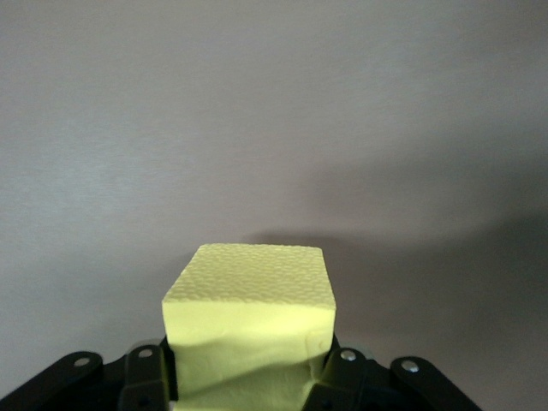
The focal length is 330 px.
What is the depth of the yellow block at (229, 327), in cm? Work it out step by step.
Physical size ~ 5.8 cm
Endpoints: (165, 327), (332, 327)
Size in the image = 332 - 165 = 167 px
Depth = focal length * physical size / size in the image = 330 * 5.8 / 167 = 11.5 cm
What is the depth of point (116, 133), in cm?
20.1
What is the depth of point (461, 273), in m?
0.203
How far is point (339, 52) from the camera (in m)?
0.191
